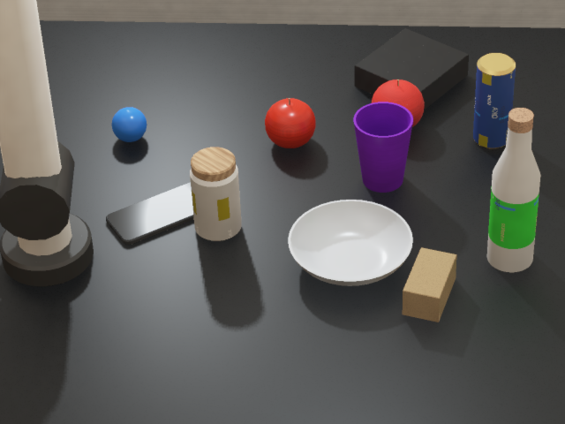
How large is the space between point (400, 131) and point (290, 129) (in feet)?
0.52

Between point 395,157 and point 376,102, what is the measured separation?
0.277 feet

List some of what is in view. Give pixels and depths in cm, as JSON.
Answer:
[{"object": "bowl", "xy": [350, 242], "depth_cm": 206.8}, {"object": "cup", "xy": [382, 144], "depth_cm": 208.4}]

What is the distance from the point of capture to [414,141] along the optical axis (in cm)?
223.7

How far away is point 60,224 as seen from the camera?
1.97 m

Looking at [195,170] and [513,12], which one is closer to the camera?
[195,170]

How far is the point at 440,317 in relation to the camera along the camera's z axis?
1954 millimetres

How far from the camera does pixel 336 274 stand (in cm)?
202.1

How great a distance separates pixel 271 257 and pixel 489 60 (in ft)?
1.36

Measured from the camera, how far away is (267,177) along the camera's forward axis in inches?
86.03

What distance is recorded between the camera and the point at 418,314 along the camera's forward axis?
195.4cm

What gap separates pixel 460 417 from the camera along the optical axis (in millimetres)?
1828

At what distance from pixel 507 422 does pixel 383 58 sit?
708 mm

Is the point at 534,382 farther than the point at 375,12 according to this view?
No

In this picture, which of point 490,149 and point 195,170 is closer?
point 195,170

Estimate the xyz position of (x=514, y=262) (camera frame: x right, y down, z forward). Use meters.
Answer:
(0.299, 0.065, 2.007)

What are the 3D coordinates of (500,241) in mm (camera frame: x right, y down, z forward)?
(279, 38, 1990)

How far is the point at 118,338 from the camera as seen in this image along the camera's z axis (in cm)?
194.9
